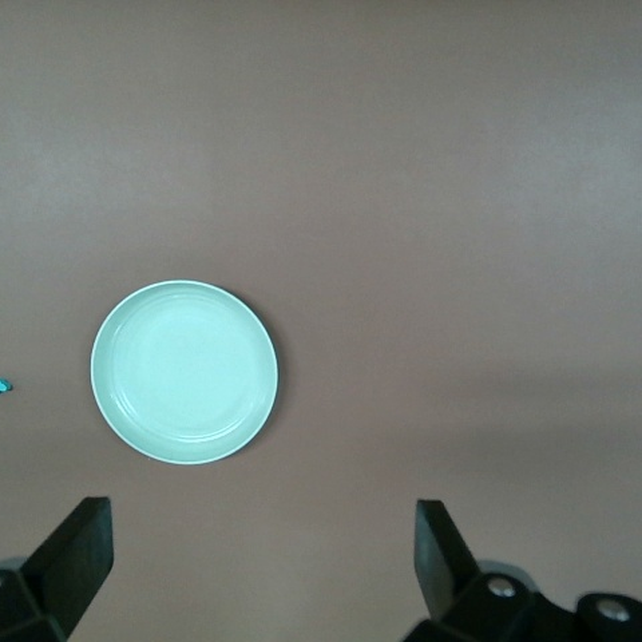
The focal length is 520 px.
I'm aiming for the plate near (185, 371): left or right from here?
Left
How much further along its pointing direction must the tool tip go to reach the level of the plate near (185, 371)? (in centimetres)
Approx. 40.0 centimetres
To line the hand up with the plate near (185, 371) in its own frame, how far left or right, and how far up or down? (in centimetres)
11.4 centimetres left, then 3.9 centimetres down
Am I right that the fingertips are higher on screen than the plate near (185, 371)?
No
